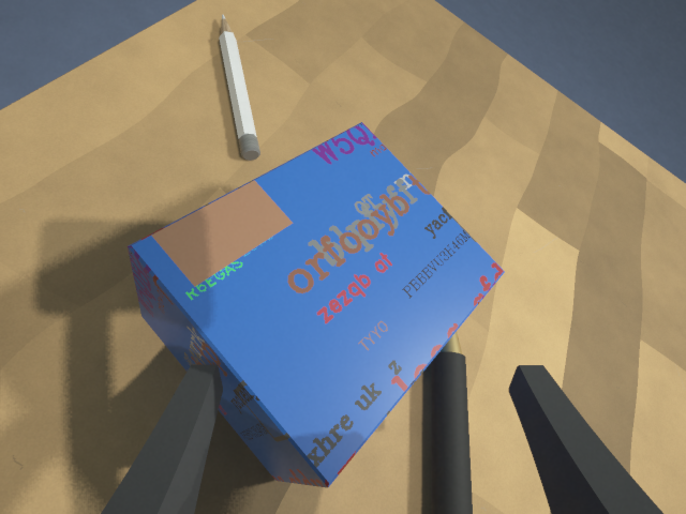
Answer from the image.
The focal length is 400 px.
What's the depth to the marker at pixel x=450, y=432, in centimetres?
17.4
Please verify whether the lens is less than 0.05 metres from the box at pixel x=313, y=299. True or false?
false
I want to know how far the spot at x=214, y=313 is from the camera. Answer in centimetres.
11.1
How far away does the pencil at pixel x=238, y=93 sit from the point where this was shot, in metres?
0.223
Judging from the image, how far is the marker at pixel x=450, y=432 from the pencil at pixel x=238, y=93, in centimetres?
20.1
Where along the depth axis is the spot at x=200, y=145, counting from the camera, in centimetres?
21.1
